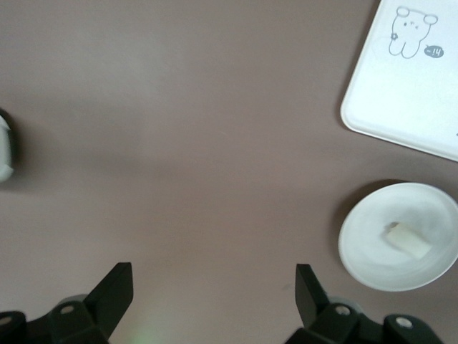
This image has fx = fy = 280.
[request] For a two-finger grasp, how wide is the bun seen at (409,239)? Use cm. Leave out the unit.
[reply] 3.7
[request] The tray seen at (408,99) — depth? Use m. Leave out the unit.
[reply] 0.427
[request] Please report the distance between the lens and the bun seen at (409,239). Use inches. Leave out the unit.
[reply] 17.7
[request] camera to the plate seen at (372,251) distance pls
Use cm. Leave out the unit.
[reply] 49.2
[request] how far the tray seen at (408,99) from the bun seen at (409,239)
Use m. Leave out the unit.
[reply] 0.224
